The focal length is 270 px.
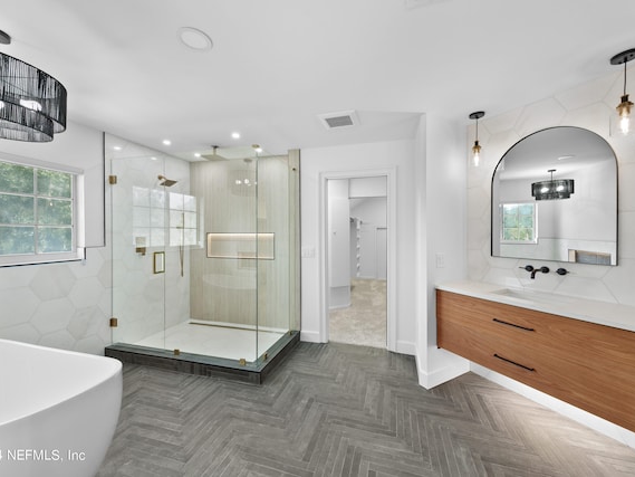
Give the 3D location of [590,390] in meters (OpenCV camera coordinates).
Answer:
(1.55, 0.86, 1.50)

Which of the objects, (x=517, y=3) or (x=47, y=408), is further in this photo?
(x=517, y=3)

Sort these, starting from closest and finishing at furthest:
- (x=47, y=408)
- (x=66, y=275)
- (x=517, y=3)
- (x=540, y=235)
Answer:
(x=47, y=408)
(x=517, y=3)
(x=540, y=235)
(x=66, y=275)

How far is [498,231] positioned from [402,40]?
5.89 ft

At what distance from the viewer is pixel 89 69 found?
1.79 meters

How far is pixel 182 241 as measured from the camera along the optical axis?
300 centimetres

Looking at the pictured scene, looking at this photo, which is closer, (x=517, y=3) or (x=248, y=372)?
(x=517, y=3)

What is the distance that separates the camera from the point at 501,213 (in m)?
2.36

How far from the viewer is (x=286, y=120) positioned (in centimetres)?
257

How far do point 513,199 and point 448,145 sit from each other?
735 mm

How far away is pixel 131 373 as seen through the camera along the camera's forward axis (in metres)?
2.61

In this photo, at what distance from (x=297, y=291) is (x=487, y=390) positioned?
2164mm

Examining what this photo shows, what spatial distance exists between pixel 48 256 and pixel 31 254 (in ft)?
0.38

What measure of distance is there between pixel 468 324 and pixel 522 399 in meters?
0.82

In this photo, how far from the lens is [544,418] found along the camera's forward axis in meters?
1.99

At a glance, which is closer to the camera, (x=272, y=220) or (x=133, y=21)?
(x=133, y=21)

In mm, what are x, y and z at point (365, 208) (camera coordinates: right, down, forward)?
(1377, -862, 7608)

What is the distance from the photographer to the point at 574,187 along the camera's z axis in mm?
1993

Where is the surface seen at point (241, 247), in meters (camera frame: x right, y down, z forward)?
(-0.79, 0.09, 2.78)

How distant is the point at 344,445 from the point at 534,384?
4.32 feet

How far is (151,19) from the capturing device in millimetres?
1360

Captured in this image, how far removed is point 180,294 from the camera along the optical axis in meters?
3.19

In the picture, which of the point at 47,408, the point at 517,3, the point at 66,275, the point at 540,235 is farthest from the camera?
the point at 66,275
